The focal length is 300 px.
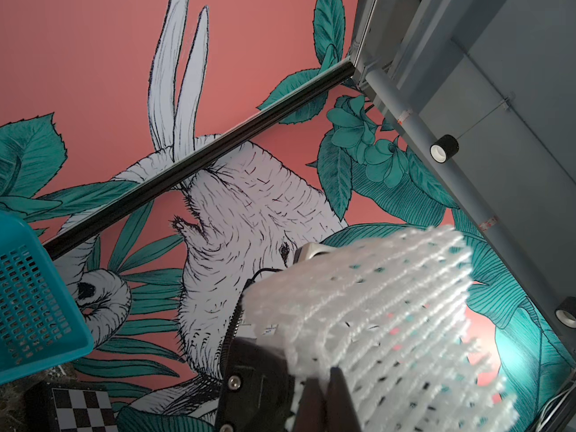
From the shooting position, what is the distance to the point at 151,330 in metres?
0.736

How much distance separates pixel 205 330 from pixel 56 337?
27.2cm

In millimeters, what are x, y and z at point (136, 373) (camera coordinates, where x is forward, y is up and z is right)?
(714, -326, -330)

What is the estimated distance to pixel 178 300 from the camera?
752 mm

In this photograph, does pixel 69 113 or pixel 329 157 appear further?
pixel 329 157

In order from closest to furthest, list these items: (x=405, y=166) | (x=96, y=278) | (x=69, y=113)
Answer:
(x=69, y=113), (x=96, y=278), (x=405, y=166)

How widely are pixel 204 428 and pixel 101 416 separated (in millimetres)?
204

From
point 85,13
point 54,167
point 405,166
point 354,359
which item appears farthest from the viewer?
point 405,166

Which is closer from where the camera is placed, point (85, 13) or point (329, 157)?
point (85, 13)

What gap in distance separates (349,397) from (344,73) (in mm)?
952

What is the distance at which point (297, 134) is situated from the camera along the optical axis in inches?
33.86

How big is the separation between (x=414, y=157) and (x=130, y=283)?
802mm

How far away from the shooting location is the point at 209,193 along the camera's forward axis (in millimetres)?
819

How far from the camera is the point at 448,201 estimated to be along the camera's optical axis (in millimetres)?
795

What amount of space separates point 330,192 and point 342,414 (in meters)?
0.756

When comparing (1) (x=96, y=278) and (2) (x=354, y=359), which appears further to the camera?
(1) (x=96, y=278)

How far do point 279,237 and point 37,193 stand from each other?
19.03 inches

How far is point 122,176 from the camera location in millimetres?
731

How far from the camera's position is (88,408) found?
57.7cm

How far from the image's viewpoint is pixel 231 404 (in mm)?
161

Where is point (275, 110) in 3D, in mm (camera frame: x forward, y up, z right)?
(854, 279, -29)

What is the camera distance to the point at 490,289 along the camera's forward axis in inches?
29.04

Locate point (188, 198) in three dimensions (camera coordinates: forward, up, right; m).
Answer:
(0.816, 0.044, -0.252)
